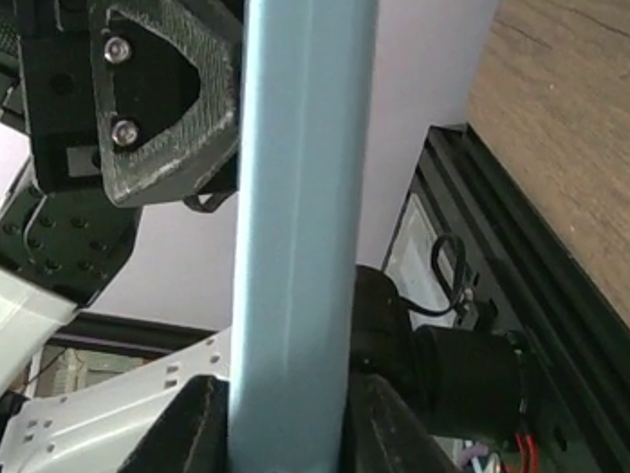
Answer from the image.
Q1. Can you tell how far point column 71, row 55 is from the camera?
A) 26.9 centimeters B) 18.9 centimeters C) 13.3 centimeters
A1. B

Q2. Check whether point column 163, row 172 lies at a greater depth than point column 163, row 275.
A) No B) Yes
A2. A

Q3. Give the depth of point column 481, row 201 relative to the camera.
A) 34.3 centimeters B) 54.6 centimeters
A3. B

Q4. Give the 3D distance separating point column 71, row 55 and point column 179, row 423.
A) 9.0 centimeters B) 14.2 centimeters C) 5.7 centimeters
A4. B

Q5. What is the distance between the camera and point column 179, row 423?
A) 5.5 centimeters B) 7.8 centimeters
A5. B

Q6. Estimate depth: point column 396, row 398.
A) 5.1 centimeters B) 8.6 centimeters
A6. B

